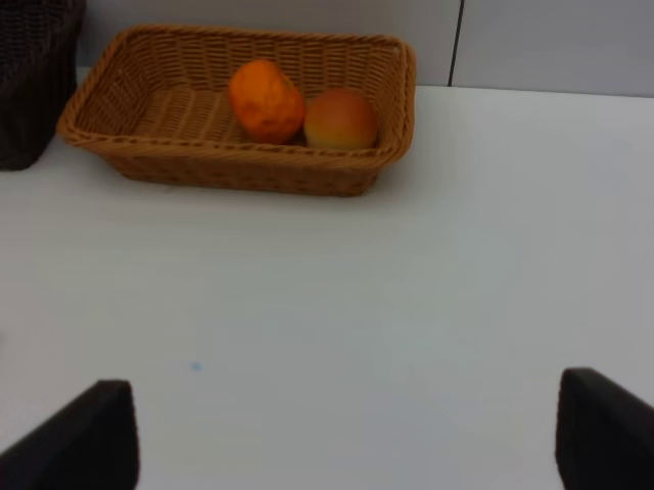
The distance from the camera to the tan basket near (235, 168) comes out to forty-eight centimetres.
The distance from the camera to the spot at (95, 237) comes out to forty-eight centimetres.
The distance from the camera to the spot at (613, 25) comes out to fifty-five centimetres.
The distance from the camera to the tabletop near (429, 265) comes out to forty-five centimetres.
